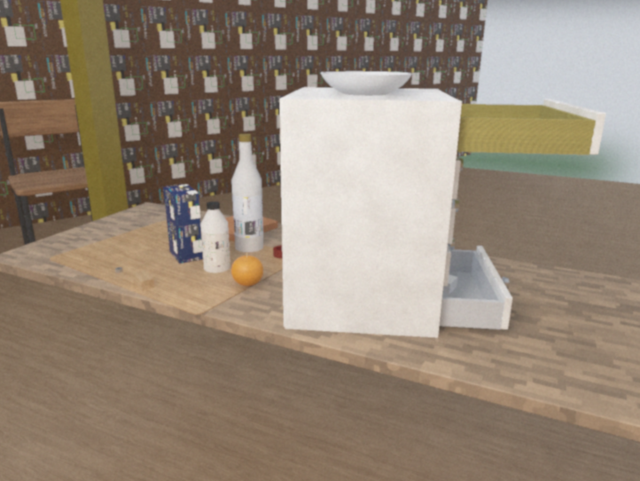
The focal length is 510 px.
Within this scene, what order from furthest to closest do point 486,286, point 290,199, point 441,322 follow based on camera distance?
point 486,286 > point 441,322 > point 290,199

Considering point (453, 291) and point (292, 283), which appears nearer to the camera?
point (292, 283)

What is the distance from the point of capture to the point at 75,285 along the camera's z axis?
1161mm

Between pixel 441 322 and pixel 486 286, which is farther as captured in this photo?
pixel 486 286

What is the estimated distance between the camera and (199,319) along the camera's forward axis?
1030 mm

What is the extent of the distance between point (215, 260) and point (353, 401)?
0.800 meters

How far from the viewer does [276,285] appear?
45.36 inches

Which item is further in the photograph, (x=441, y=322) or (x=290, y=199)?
(x=441, y=322)

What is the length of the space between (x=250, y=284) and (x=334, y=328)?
0.252 meters

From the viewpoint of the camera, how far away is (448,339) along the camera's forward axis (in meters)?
0.942

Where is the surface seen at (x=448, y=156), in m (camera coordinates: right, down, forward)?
(0.211, -0.137, 0.831)

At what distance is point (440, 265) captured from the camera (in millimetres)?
898

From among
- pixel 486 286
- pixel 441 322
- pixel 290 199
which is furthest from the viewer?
pixel 486 286

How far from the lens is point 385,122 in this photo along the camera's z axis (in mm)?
822

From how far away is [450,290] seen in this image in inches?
42.73

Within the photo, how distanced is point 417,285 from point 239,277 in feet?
1.313

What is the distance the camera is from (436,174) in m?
0.843

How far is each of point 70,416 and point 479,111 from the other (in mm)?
1517

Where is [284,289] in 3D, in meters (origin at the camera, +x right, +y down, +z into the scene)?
(-0.067, 0.092, 0.951)

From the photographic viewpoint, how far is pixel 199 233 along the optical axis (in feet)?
4.121

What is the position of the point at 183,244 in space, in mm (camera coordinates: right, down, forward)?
(-335, 10, 1245)

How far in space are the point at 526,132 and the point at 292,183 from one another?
0.392m

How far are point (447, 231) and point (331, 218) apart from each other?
0.655 feet
